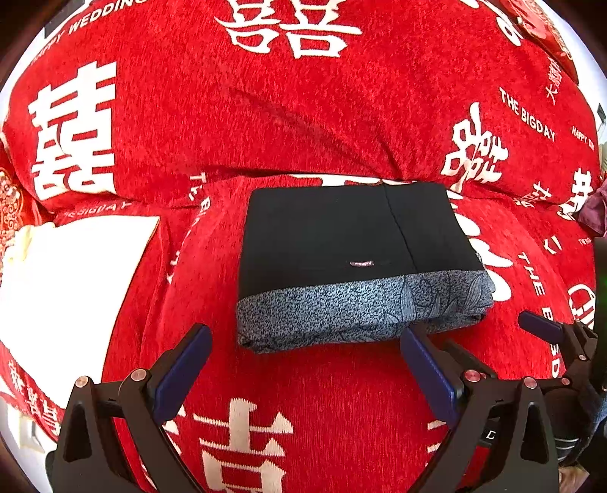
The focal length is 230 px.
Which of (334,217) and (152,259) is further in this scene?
(152,259)

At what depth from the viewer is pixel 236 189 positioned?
369 millimetres

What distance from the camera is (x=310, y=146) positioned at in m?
0.359

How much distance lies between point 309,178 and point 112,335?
0.403 meters

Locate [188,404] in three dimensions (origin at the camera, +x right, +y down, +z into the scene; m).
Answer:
(-0.115, 0.144, 0.177)

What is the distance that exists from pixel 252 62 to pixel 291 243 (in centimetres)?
29.8

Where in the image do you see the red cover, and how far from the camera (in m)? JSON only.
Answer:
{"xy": [303, 113], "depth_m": 0.313}

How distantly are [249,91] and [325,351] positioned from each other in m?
0.371

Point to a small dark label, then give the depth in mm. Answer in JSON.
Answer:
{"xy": [361, 264], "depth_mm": 214}

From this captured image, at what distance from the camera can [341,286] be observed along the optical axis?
188mm

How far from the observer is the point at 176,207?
395 millimetres

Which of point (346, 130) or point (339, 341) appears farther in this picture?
point (346, 130)

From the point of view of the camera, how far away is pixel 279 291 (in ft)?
0.628

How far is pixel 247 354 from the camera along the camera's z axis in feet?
0.705

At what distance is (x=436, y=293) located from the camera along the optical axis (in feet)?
0.642

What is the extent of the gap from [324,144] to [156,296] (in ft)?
1.129

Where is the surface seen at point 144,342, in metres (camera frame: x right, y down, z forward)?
(-0.201, 0.106, 0.230)

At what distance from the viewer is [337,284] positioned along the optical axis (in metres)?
0.189

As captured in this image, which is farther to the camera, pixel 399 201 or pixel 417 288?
pixel 399 201
